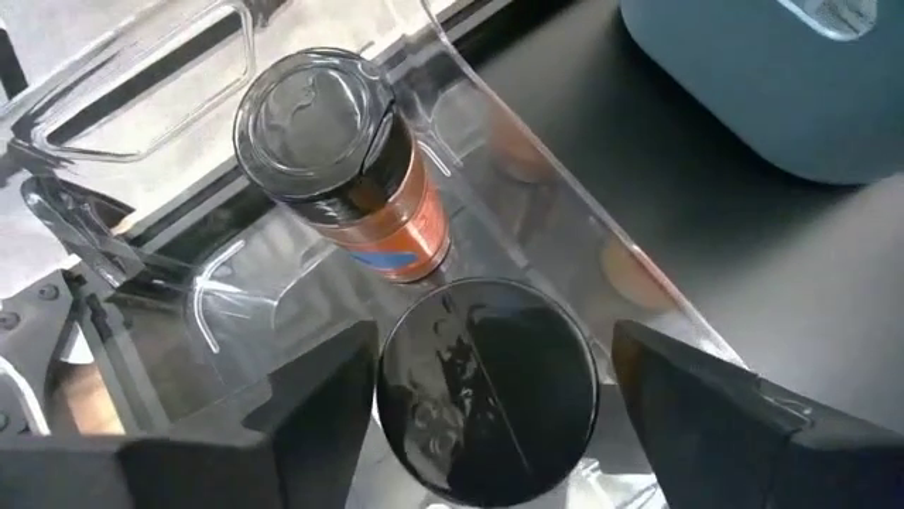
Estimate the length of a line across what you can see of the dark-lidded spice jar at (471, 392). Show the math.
Actual span: about 4.5 cm
Edge pixels: (377, 392), (598, 392)
Apparent span = 598 - 377 = 221 px
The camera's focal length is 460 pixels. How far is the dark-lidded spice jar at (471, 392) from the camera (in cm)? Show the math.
Distance from the camera = focal length * actual span / apparent span = 460 * 4.5 / 221 = 9.4 cm
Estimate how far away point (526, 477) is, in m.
0.09
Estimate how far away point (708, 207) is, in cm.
20.7
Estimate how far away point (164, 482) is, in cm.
3.9
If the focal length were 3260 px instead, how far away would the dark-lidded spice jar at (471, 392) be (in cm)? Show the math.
Distance from the camera = focal length * actual span / apparent span = 3260 * 4.5 / 221 = 66.4 cm
